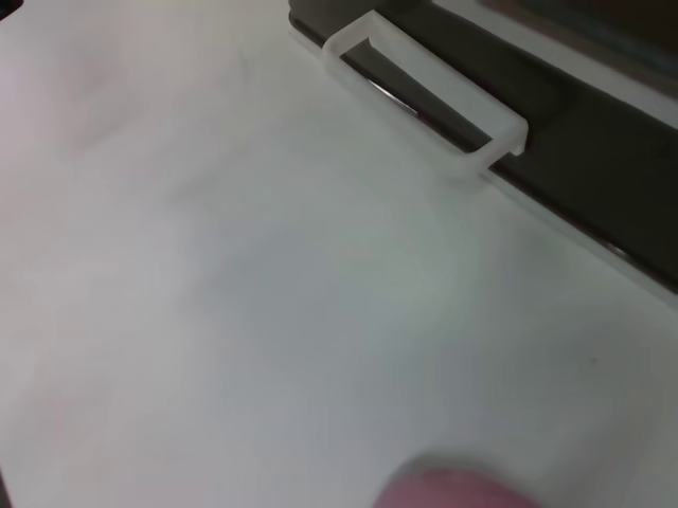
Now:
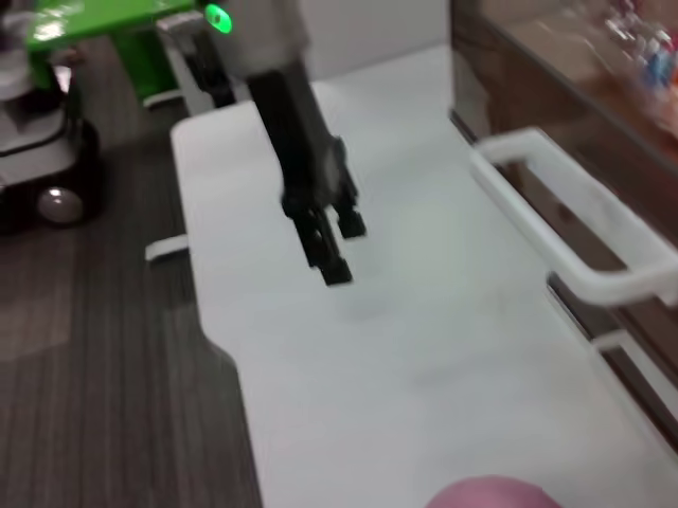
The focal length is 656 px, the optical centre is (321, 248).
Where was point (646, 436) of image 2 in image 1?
[442, 159]
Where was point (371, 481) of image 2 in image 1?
[125, 337]
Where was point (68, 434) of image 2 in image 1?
out of view
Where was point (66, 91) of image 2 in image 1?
out of view
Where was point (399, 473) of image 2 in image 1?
[159, 314]
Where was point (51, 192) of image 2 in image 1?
out of view
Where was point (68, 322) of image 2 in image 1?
out of view
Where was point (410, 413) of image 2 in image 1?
[159, 237]
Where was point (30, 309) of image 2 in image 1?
out of view
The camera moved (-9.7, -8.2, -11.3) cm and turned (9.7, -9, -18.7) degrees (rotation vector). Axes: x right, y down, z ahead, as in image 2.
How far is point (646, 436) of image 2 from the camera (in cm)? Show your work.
Match in image 1: (442, 159)
Lens distortion: small
Corrected for the turn = (442, 159) rotated by (-9.7, 9, 18.7) degrees = (556, 330)
Parallax in y = 330 − 436 = -106 px
Pixels from centre = 330 − 248 = 82 px
Depth = (focal length × move down − pixels from centre × move ahead) / parallax = (656 × (-8.2) − 82 × (-11.3)) / (-106) = (-5379.2 − (-926.6)) / (-106) = -4452.6 / (-106) = 42.0 cm
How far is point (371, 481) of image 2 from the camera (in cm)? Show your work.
Match in image 1: (125, 337)
Lens distortion: small
Corrected for the turn = (125, 337) rotated by (-9.7, 9, 18.7) degrees = (192, 395)
Parallax in x = 192 − 371 = -179 px
Pixels from centre = 192 − 321 = -129 px
Depth = (focal length × move right − pixels from centre × move ahead) / parallax = (656 × (-9.7) − (-129) × (-11.3)) / (-179) = (-6363.2 − 1457.7) / (-179) = -7820.9 / (-179) = 43.7 cm
